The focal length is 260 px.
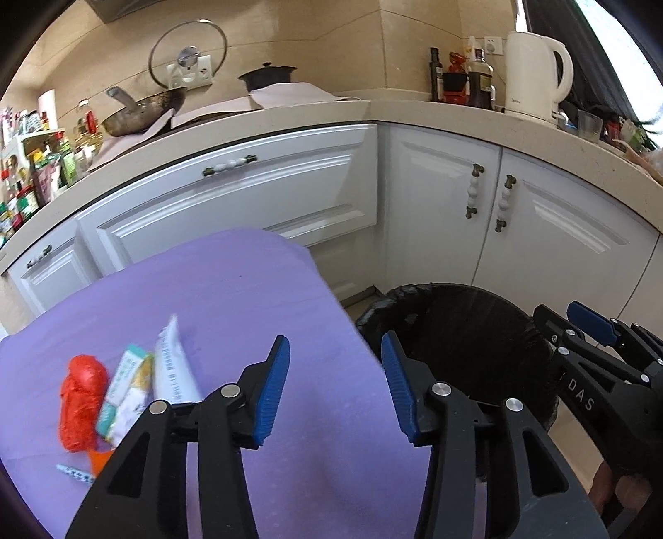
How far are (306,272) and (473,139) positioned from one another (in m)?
0.421

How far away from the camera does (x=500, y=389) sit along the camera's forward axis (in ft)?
0.956

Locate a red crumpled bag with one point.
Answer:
(81, 398)

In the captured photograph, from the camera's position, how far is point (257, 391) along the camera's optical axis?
0.261 ft

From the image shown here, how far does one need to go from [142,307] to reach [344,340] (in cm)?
23.6

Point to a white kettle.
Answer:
[535, 75]

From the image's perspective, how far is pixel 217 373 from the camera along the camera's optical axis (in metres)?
0.171

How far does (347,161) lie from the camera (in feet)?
1.977

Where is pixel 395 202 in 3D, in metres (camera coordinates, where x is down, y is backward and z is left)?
(-0.219, -0.695, -0.173)

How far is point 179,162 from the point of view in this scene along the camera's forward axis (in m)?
0.431

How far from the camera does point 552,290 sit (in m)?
0.352

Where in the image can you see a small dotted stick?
(75,475)

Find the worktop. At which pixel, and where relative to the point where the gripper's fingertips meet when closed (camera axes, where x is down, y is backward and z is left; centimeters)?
[373,112], offset (-48.1, -44.4, -10.4)

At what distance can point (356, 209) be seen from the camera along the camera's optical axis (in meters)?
0.705

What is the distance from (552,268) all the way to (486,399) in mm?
268

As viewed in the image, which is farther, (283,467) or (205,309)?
(205,309)

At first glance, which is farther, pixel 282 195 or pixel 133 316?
pixel 282 195

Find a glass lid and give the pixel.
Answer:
(189,54)

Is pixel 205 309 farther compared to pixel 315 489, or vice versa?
pixel 205 309

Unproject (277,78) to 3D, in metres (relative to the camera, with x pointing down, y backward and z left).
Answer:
(-0.647, -0.618, 0.186)

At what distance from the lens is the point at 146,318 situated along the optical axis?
22.1cm

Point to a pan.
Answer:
[141, 112]

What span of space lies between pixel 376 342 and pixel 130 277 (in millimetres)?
365
